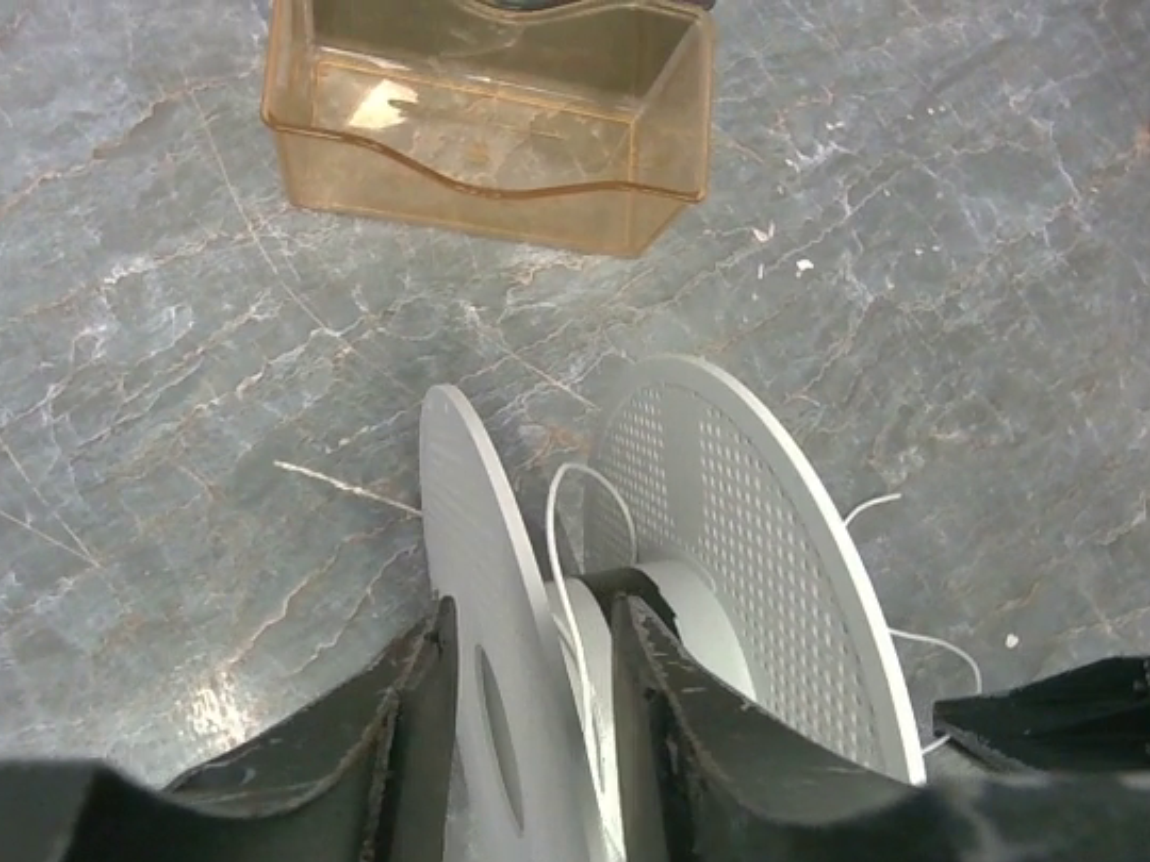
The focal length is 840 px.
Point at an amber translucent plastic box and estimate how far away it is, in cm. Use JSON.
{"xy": [529, 126], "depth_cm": 36.9}
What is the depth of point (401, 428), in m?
0.341
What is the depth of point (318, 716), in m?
0.094
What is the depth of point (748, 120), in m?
0.396
